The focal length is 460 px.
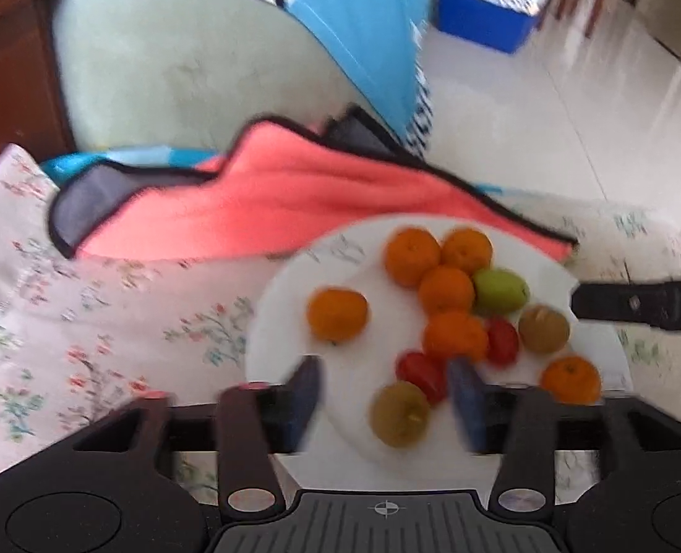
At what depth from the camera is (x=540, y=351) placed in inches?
8.78

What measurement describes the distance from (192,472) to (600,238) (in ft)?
1.065

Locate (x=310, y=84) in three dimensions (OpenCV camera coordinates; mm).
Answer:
(-24, -142, 321)

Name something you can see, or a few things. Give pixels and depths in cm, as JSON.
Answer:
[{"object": "red tomato", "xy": [422, 375], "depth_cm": 20.9}, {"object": "pink cloth", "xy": [289, 205], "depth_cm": 28.3}, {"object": "brownish kiwi", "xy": [401, 413], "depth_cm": 19.2}, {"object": "flowery tablecloth", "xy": [17, 298], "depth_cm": 24.8}]

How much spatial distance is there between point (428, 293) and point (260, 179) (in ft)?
0.408

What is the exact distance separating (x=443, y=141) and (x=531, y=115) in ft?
1.198

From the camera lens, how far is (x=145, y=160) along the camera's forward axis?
35.9 centimetres

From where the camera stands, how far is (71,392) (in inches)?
8.16

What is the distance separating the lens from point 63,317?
0.241m

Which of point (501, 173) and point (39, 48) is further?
point (501, 173)

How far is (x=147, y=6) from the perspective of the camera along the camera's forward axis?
288mm

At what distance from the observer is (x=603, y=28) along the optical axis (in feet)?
7.268

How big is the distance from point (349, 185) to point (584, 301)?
16.3cm

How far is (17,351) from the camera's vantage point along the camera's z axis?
0.722ft

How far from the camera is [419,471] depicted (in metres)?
0.192

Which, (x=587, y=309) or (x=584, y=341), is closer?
(x=587, y=309)

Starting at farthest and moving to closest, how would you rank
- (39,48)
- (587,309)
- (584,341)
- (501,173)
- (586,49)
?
1. (586,49)
2. (501,173)
3. (39,48)
4. (584,341)
5. (587,309)

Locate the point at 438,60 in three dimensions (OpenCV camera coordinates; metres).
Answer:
(0.314, -0.713, 1.381)
